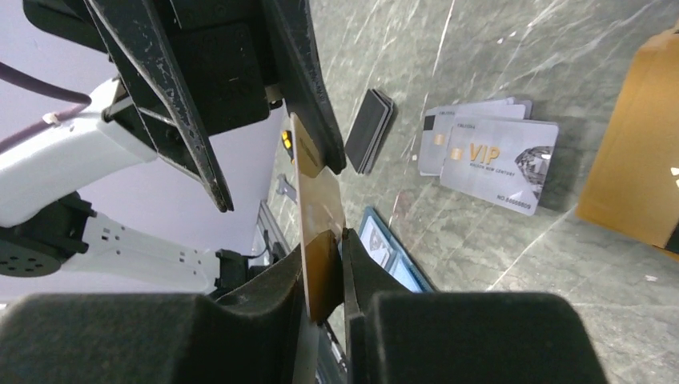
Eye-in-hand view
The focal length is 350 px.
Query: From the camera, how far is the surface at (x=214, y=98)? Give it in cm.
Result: 17.5 cm.
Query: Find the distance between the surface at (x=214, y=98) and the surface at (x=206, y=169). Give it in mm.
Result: 71 mm.
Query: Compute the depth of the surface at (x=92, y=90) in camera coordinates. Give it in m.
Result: 0.662 m.
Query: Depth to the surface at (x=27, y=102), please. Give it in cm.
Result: 62.8 cm.
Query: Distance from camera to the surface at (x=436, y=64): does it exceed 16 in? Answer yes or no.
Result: No.
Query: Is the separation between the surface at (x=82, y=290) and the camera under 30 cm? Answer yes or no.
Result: No.
